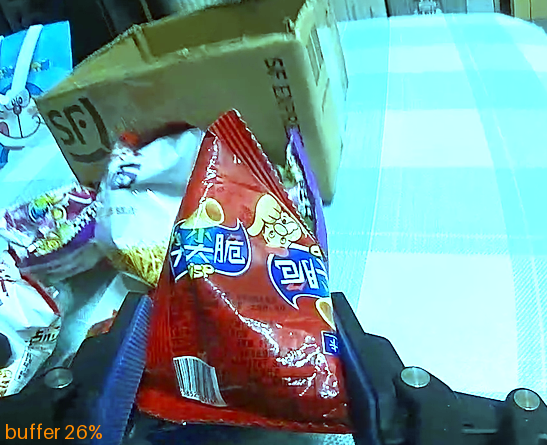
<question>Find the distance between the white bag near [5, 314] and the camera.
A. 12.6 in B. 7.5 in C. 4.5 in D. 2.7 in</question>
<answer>B.</answer>
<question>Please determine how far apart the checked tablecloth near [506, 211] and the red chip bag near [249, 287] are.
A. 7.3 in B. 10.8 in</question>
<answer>A.</answer>
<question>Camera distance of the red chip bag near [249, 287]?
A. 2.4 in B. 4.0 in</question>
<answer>B.</answer>
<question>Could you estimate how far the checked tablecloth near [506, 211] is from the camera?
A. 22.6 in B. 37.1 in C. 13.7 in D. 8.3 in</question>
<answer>D.</answer>
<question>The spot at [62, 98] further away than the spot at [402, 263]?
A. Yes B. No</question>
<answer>A.</answer>
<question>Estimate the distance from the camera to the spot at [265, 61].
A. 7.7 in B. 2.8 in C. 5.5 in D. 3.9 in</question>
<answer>A.</answer>
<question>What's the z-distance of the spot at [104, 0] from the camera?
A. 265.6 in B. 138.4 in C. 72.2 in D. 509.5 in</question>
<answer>C.</answer>
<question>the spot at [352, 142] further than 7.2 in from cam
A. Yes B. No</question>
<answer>A.</answer>
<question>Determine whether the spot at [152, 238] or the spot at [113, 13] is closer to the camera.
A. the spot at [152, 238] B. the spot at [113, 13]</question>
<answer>A.</answer>
